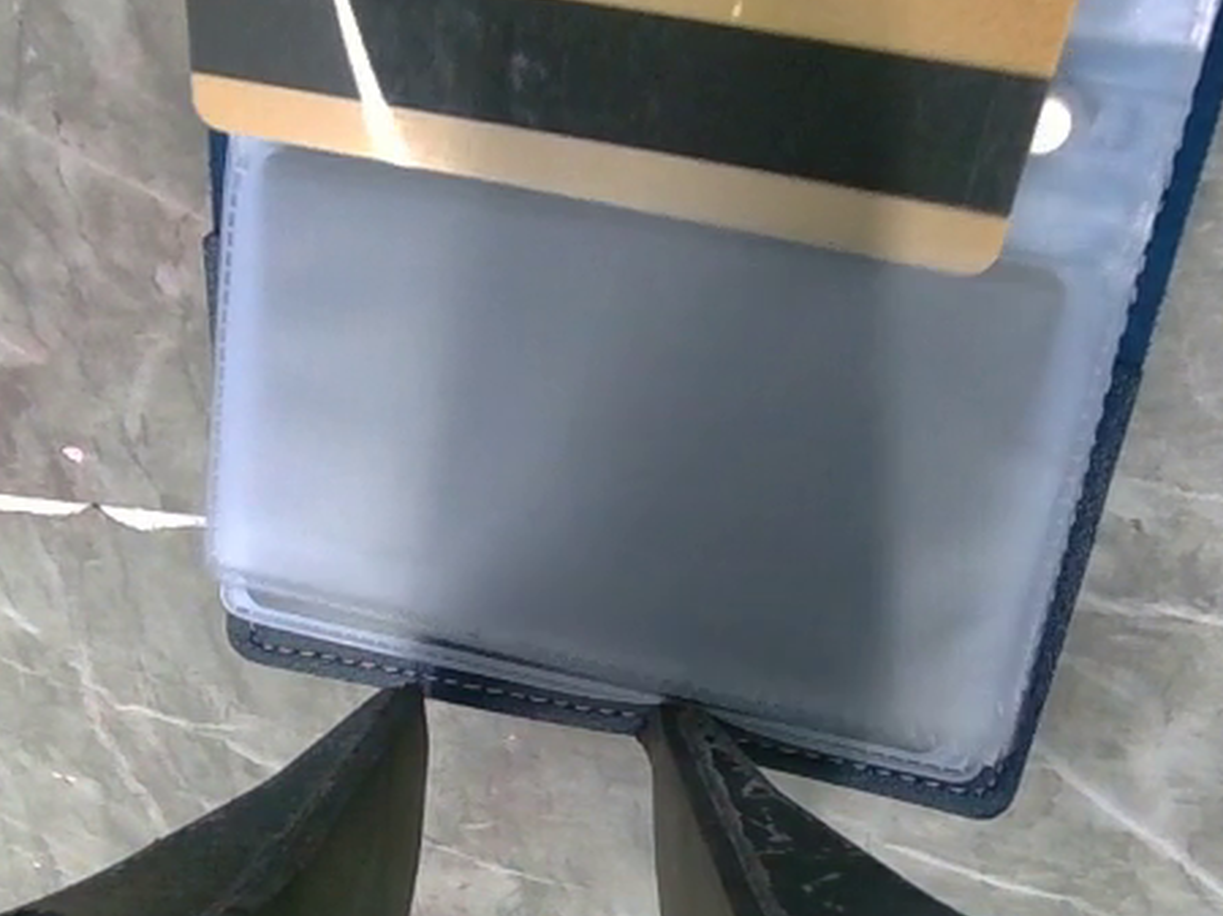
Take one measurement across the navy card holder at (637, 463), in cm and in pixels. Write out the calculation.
Actual span ~ 10.0 cm
Edges: (217, 173), (1139, 372)
Span in the image = sqrt((1139 - 217)**2 + (372 - 173)**2) = 943 px
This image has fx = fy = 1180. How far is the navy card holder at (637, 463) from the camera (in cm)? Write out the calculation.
Distance from the camera = focal length * actual span / span in the image = 1180 * 10.0 / 943 = 12.5 cm
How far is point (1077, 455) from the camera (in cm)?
12.2
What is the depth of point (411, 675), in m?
0.15
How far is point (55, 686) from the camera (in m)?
0.18
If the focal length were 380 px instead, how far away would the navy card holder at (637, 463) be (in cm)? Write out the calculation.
Distance from the camera = focal length * actual span / span in the image = 380 * 10.0 / 943 = 4.0 cm
